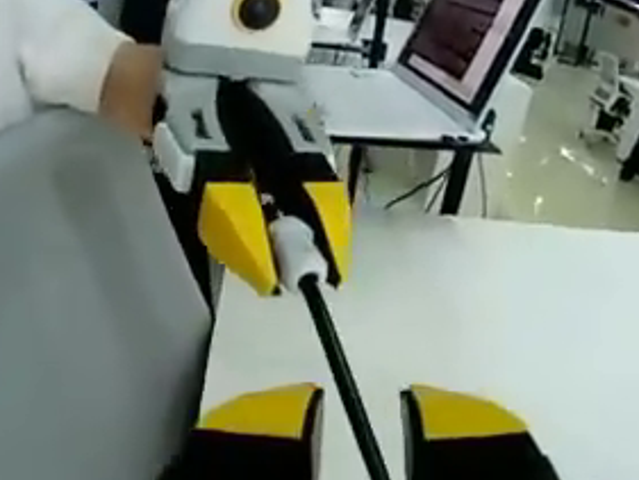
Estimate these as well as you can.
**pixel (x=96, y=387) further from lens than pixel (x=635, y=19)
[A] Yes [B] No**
[B]

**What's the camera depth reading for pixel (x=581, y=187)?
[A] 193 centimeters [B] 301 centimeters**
[B]

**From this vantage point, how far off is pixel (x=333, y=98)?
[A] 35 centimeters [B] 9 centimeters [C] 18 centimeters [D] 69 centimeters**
[D]

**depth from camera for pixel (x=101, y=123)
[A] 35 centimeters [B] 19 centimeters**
[A]

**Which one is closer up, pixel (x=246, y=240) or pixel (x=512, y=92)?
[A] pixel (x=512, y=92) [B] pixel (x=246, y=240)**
[B]

